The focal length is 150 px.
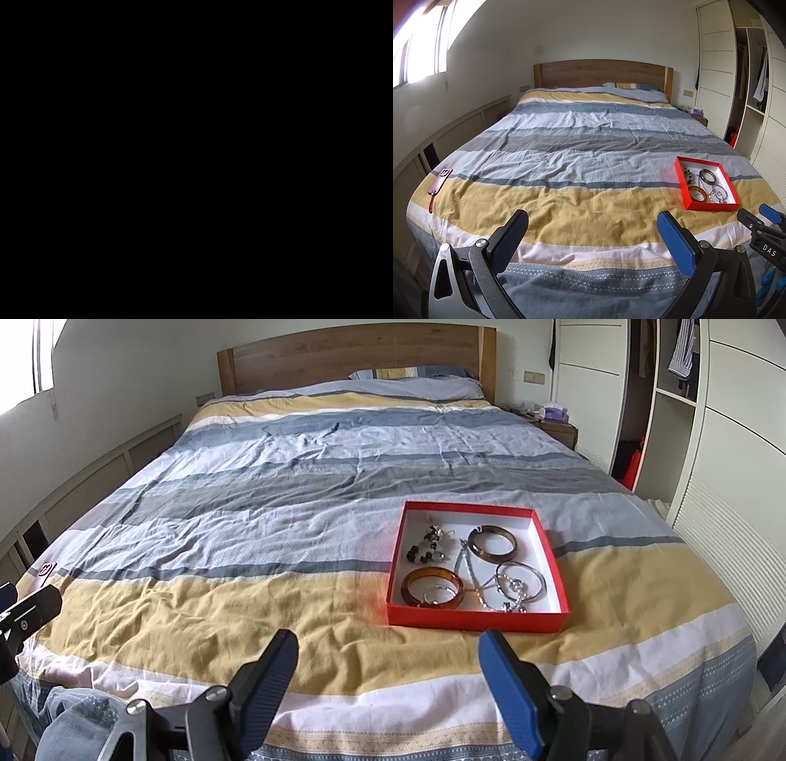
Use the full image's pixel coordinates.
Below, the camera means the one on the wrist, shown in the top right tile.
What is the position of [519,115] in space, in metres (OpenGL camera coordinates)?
(-0.565, 0.402, -1.022)

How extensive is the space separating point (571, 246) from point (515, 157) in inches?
15.91

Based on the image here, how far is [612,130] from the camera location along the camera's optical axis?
73.3 cm

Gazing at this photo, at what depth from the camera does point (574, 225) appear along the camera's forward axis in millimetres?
286

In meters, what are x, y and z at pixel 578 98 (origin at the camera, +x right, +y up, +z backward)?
(-0.137, 0.682, -1.385)

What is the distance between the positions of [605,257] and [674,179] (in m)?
0.33

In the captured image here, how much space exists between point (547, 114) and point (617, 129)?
55.0cm

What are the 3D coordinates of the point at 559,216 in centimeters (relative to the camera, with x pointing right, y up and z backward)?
(-7.3, -10.7, -31.1)

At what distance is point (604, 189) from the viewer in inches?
15.54

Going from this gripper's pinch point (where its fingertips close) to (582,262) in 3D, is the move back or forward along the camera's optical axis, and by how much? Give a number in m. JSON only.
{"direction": "forward", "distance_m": 0.093}

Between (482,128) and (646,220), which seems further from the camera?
(482,128)

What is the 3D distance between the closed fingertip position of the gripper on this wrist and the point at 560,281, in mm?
153

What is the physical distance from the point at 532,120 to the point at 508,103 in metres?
1.40

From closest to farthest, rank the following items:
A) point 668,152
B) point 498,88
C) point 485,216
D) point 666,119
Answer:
point 485,216, point 668,152, point 666,119, point 498,88

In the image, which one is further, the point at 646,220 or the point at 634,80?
the point at 634,80

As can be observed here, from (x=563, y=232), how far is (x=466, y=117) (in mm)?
1592

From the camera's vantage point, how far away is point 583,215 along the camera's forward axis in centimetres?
30.8

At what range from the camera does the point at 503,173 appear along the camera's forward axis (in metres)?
0.43

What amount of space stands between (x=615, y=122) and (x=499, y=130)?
0.69 meters

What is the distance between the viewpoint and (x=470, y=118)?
1.13 m

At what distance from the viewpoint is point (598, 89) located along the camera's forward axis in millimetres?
1516

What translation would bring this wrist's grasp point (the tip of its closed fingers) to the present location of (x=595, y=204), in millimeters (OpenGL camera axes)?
(6, -53, -221)

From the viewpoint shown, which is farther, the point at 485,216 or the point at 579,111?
the point at 579,111

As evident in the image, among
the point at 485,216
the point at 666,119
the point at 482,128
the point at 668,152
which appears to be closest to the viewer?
the point at 485,216

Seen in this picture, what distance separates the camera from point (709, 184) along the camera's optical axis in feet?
1.31

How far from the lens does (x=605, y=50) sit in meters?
1.47

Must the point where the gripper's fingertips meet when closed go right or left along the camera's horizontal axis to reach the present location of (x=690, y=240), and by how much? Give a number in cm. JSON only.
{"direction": "right", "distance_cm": 5.6}
